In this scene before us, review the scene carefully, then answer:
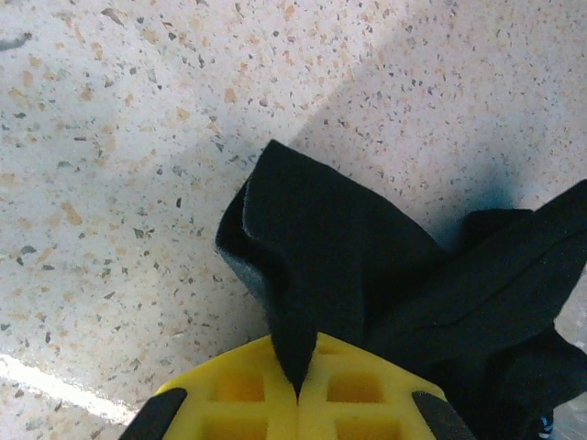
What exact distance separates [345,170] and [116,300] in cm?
10.0

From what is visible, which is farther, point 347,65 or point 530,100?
point 530,100

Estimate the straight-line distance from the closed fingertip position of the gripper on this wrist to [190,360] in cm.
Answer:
6.2

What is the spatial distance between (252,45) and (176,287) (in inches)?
3.42

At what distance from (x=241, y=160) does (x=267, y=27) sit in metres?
0.045

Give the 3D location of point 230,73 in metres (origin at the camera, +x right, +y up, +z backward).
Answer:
(-0.021, 0.048, -0.117)

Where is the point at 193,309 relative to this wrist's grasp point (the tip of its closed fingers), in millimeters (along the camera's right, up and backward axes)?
(-38, 1, -38)

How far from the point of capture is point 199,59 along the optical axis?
0.364ft

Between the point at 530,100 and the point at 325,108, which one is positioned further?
the point at 530,100

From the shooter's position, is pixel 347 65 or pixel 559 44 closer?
pixel 347 65

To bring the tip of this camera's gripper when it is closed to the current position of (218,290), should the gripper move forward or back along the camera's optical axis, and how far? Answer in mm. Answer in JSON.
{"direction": "forward", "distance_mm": 41}

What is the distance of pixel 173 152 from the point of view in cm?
11.4

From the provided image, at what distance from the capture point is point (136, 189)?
110 mm

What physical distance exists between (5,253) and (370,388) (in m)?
0.101

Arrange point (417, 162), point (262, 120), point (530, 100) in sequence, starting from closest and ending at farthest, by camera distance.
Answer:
1. point (262, 120)
2. point (417, 162)
3. point (530, 100)

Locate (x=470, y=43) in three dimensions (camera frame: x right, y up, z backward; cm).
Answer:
(8.7, 8.7, -17.5)

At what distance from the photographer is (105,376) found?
11.9 cm

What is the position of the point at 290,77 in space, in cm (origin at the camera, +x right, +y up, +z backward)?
(-0.1, 5.1, -12.9)

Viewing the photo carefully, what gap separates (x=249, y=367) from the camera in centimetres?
7.1

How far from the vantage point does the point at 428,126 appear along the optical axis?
17.4cm

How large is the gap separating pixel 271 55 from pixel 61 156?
73 mm

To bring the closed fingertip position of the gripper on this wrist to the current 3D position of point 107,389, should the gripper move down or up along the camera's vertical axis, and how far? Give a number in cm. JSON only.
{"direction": "down", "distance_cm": 2.4}

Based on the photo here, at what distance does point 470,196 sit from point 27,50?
0.209 meters

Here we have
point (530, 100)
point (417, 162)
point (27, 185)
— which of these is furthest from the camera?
point (530, 100)

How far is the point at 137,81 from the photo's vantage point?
0.339 feet

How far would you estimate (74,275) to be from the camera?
0.107m

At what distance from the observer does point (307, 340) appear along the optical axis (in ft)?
0.240
